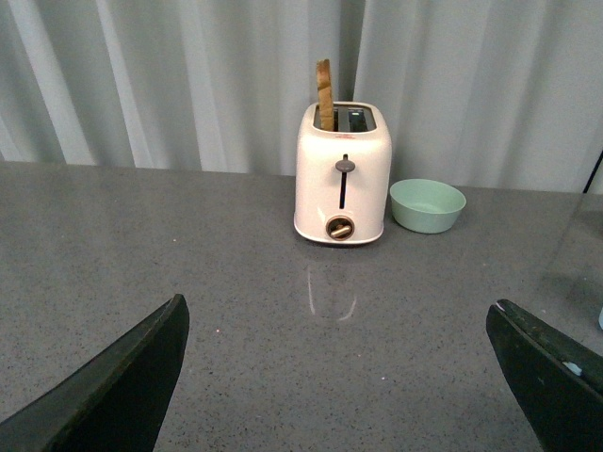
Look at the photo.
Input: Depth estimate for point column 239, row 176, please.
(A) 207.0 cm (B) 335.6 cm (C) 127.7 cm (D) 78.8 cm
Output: D
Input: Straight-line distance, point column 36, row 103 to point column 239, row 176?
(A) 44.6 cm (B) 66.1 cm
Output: A
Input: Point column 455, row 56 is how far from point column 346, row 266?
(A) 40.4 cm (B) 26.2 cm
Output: A
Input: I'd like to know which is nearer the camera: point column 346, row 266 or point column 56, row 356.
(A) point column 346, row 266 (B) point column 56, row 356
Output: B
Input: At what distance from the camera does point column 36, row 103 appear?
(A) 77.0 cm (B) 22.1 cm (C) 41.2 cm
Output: A
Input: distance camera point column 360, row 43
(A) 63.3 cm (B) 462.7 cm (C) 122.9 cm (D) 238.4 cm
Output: A
